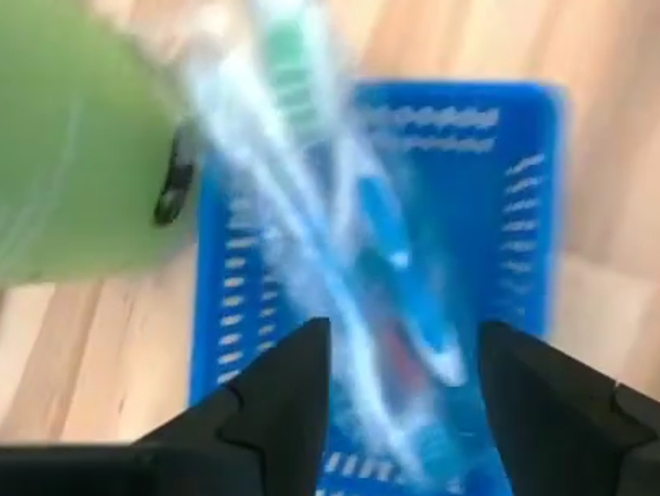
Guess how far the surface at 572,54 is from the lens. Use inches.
~7.9 in
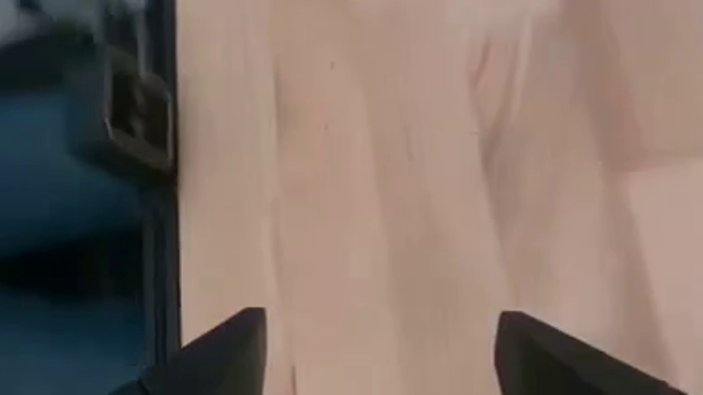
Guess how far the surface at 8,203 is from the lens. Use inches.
~13.5 in
